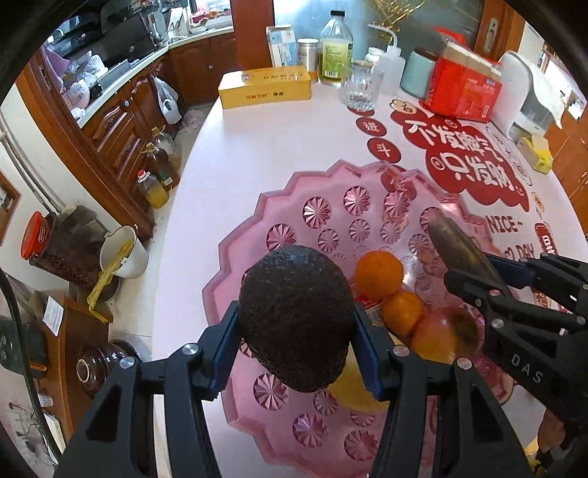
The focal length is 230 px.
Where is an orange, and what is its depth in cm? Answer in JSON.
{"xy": [378, 271], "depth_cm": 18.3}
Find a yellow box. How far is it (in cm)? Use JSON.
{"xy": [282, 83], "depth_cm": 34.5}
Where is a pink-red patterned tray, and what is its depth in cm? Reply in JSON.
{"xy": [346, 211], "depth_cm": 21.1}
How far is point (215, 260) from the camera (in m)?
0.232
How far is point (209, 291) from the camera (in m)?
0.149
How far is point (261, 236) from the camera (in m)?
0.181
